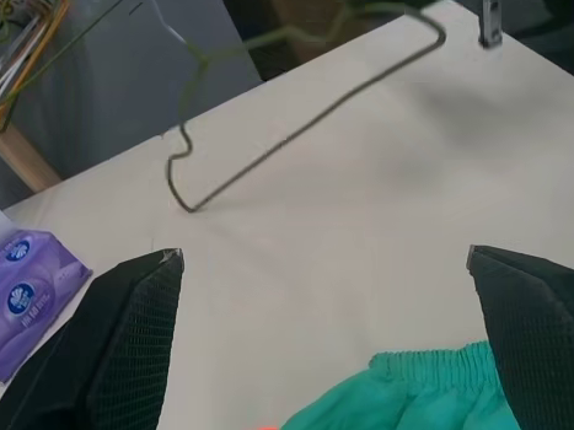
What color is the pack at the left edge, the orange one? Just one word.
Purple
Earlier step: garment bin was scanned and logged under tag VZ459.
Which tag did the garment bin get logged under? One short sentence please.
The garment bin was logged under tag VZ459.
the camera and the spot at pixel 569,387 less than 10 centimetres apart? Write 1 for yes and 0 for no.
1
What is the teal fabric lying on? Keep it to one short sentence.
The teal fabric is lying on the white tabletop.
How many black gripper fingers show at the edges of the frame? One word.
Two
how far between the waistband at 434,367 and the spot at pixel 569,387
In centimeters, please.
~15.9 centimetres
